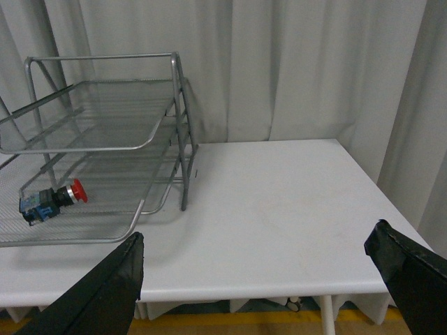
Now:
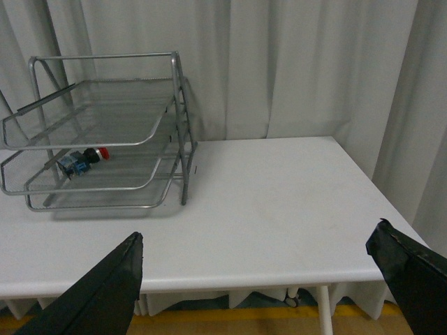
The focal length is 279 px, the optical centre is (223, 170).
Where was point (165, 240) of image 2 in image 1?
[164, 248]
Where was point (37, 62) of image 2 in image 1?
[33, 63]
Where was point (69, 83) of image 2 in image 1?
[67, 84]
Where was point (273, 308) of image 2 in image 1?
[274, 312]
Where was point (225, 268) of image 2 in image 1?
[226, 278]
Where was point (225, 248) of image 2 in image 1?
[226, 256]
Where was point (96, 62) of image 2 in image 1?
[94, 63]
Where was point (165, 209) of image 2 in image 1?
[164, 215]
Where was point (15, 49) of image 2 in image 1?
[12, 49]
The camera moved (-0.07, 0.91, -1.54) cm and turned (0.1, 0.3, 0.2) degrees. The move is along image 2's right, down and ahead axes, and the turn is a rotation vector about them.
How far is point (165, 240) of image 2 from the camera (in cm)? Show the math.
Same point in image 1: (164, 248)
Lens distortion: small
Without the rotation = (164, 248) rotated by (-0.1, -0.3, -0.2) degrees = (163, 249)
Disparity in y = 249 − 240 = 9 px, too small to triangulate
Estimated depth ≈ 44.9 cm
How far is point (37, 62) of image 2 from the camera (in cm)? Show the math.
Same point in image 1: (33, 63)
Lens distortion: small
Without the rotation = (33, 63) rotated by (-0.1, -0.3, -0.2) degrees = (31, 64)
Disparity in x = 31 − 37 = -6 px, too small to triangulate
Estimated depth ≈ 60.8 cm
